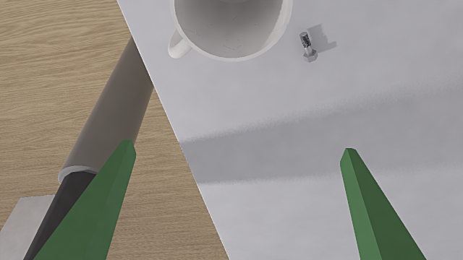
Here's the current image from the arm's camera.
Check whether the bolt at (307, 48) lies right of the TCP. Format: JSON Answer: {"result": true}
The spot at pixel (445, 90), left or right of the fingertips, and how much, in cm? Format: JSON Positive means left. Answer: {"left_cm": -23.6}
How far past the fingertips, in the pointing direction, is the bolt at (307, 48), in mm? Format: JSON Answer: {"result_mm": 192}
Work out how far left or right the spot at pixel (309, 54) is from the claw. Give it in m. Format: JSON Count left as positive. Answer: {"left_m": -0.069}
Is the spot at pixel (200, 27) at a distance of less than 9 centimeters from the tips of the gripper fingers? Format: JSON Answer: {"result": false}
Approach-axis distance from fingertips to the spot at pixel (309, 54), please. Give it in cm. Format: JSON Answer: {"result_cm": 19.2}
